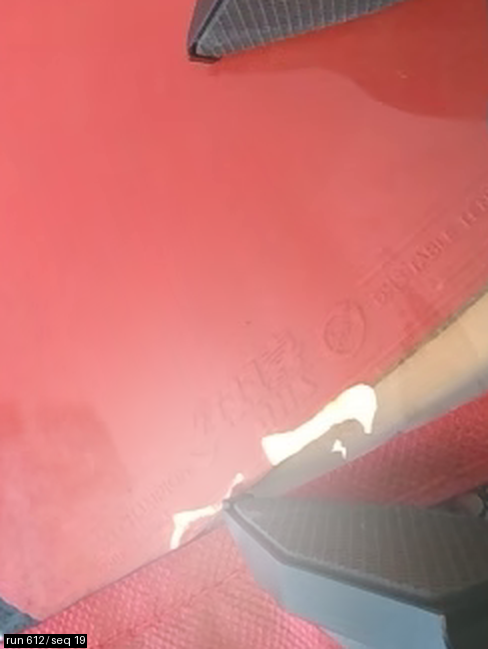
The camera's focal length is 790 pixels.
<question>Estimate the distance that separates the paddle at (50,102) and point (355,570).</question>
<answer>That's roughly 90 mm.</answer>
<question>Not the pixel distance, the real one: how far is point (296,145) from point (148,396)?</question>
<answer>I get 47 mm.</answer>
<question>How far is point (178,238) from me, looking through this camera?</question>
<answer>Approximately 126 mm.</answer>
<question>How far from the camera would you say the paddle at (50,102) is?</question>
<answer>Its depth is about 132 mm.</answer>
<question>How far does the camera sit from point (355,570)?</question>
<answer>Depth: 89 mm.</answer>
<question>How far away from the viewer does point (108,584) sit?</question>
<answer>It's about 132 mm away.</answer>
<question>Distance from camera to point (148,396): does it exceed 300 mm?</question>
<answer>no</answer>
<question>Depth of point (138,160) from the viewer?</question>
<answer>I'd estimate 127 mm.</answer>
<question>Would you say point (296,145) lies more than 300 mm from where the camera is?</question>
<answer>no</answer>
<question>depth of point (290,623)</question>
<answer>Looks like 120 mm.</answer>
